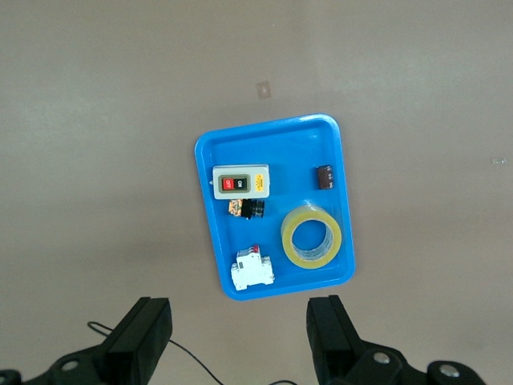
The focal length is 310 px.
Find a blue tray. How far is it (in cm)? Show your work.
Position in the image: (294, 146)
Opposite edges: (264, 123), (292, 292)
Size in the image = √((292 − 264)² + (292 − 123)²) = 171 px
Physical size ≈ 32.9 cm
Distance from the camera = focal length × physical size ÷ size in the image = 310 × 32.9 ÷ 171 = 59.6 cm
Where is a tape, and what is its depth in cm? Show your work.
Position in the image: (314, 258)
Opposite edges: (287, 214), (332, 259)
Size in the image = √((332 − 287)² + (259 − 214)²) = 64 px
Physical size ≈ 11.8 cm
Distance from the camera = focal length × physical size ÷ size in the image = 310 × 11.8 ÷ 64 = 57.2 cm
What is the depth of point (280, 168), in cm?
59.1
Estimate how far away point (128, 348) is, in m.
0.132
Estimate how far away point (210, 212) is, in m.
0.572
